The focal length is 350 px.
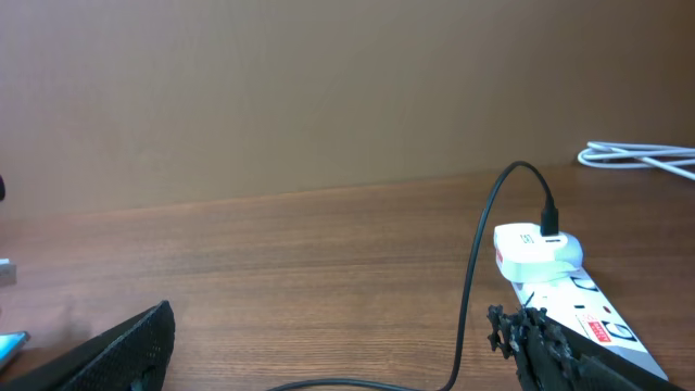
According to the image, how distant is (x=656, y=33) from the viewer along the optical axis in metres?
0.50

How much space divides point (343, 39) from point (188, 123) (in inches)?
12.05

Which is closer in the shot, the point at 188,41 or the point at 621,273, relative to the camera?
the point at 621,273

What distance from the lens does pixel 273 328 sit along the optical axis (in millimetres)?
353

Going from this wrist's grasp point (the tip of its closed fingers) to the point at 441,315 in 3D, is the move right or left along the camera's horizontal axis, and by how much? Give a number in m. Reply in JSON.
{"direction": "right", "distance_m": 0.093}

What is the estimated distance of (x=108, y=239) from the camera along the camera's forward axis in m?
0.60

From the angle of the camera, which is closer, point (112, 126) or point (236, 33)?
point (236, 33)

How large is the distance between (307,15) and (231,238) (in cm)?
35.4

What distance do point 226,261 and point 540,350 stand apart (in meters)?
0.45

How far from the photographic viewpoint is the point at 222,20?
537 mm

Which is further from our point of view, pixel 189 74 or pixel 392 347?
pixel 189 74

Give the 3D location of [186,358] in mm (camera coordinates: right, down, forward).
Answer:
(-150, 156, 333)

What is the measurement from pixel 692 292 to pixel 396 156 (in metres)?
0.40

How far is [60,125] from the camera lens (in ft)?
2.10

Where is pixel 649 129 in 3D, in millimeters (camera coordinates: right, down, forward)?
(488, -104, 556)

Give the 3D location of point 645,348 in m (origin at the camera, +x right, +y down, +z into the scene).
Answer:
(0.236, 0.120, 0.274)

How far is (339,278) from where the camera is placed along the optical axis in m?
0.41

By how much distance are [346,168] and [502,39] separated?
314mm

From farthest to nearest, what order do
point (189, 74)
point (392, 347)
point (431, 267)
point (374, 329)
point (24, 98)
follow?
point (24, 98) > point (189, 74) > point (431, 267) > point (374, 329) > point (392, 347)

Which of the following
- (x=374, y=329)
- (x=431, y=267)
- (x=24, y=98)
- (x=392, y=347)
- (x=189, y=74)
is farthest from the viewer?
(x=24, y=98)

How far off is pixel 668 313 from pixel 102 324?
0.56m

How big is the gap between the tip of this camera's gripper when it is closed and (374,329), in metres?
0.26

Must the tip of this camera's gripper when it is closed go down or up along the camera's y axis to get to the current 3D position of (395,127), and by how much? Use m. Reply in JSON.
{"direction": "up", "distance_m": 0.147}

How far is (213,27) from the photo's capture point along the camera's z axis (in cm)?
54.3

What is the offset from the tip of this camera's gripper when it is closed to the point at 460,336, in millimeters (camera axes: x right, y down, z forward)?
(103, 90, 215)

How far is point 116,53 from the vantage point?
1.882 feet

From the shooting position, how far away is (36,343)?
38.5 centimetres
